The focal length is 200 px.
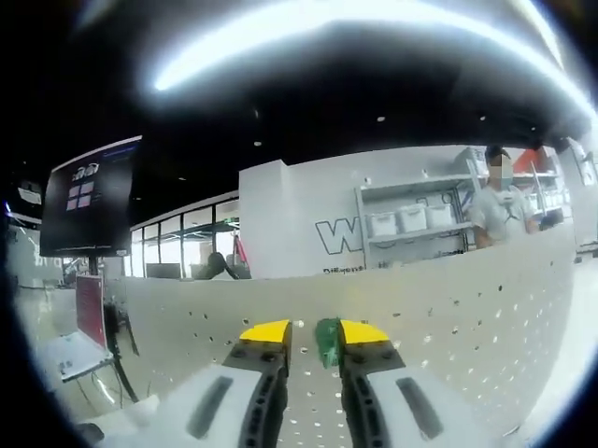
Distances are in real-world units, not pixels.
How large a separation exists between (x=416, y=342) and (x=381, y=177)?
110.16 inches

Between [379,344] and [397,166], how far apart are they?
296.0cm

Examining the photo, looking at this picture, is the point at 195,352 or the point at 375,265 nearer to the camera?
the point at 195,352

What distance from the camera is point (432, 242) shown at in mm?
2249

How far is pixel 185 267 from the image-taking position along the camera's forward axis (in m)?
3.687

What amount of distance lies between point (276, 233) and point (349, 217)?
103.3 cm

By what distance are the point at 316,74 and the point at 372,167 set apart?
1.572 meters

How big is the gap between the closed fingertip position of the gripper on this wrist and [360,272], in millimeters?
37

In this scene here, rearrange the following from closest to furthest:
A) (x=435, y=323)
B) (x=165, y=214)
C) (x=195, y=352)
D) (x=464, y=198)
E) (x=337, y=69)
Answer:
(x=435, y=323) → (x=195, y=352) → (x=337, y=69) → (x=464, y=198) → (x=165, y=214)

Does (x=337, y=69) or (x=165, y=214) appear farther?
(x=165, y=214)

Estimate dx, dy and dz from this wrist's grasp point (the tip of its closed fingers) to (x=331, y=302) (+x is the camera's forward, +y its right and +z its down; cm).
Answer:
(1.5, 0.4, 0.1)

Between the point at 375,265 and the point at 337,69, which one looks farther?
the point at 375,265

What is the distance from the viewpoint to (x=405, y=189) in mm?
2154

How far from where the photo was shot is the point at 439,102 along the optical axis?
1.768m

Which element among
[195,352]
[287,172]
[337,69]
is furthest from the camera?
[287,172]

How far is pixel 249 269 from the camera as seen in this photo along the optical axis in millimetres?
2645

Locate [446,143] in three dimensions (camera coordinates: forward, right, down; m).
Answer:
(2.500, 2.247, -1.436)

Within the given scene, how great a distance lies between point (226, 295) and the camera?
0.539 ft

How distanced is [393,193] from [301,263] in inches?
60.86

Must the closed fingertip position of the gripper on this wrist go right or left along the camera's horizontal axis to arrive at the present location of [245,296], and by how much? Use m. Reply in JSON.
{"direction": "left", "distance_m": 0.069}

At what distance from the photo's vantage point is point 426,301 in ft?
0.413

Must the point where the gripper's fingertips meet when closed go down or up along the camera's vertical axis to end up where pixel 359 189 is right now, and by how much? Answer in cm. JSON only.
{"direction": "up", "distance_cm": 47.4}

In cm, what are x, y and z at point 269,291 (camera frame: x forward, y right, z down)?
(15.5, -3.4, 5.1)

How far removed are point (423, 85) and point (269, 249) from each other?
2923mm

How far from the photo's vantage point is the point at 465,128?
208.5 centimetres

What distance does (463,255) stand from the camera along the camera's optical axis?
0.123 m

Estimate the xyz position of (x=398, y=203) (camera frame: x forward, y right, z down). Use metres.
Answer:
(2.451, 1.166, -0.340)
